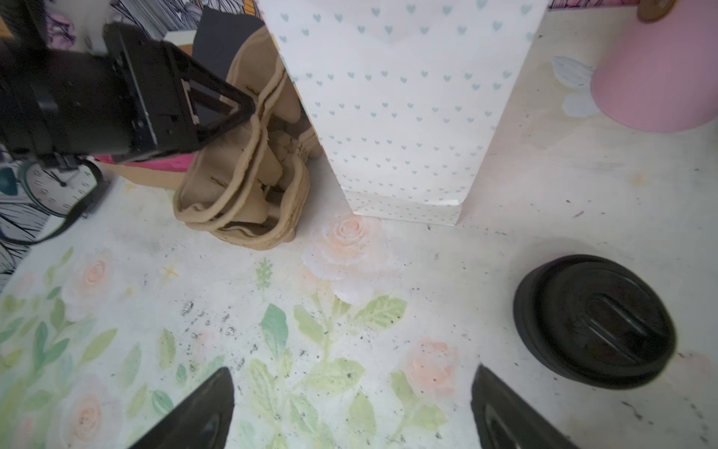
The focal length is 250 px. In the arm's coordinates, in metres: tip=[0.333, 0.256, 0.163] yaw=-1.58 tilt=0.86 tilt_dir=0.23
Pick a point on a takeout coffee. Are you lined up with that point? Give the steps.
Takeout coffee: at (595, 320)
Going straight down, the gripper lands at: (394, 355)
Offset right in the picture ~ 0.145 m
Offset up in the picture ~ 0.023 m
Picture right, in the arm's axes = (cos(yaw), sin(yaw)) = (cos(-1.58), sin(-1.58)) = (-0.009, -1.000)
Picture up, in the arm's axes = (-sin(yaw), cos(yaw)) = (1.000, -0.009)
Move = offset right * picture right + offset up * picture up = 0.145 * (-0.009, -1.000) + 0.023 * (1.000, -0.009) = (0.022, -0.145) m
New position = tip + move = (0.333, 0.256) + (0.022, -0.145) = (0.355, 0.111) m
Length of the move = sqrt(0.022**2 + (-0.145)**2) = 0.147 m
Lined up (within 0.02 m)? 0.147 >= 0.02, so no
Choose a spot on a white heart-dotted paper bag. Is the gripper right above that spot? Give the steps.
White heart-dotted paper bag: at (401, 98)
Going straight down, the gripper lands at: (394, 355)
Offset right in the picture ~ 0.029 m
Offset up in the picture ~ 0.126 m
Picture right, in the arm's axes = (cos(yaw), sin(yaw)) = (cos(-1.58), sin(-1.58)) = (-0.009, -1.000)
Picture up, in the arm's axes = (-sin(yaw), cos(yaw)) = (1.000, -0.009)
Move = offset right * picture right + offset up * picture up = 0.029 * (-0.009, -1.000) + 0.126 * (1.000, -0.009) = (0.126, -0.030) m
New position = tip + move = (0.333, 0.256) + (0.126, -0.030) = (0.459, 0.226) m
Length of the move = sqrt(0.126**2 + (-0.030)**2) = 0.130 m
Lined up (within 0.02 m)? 0.130 >= 0.02, so no
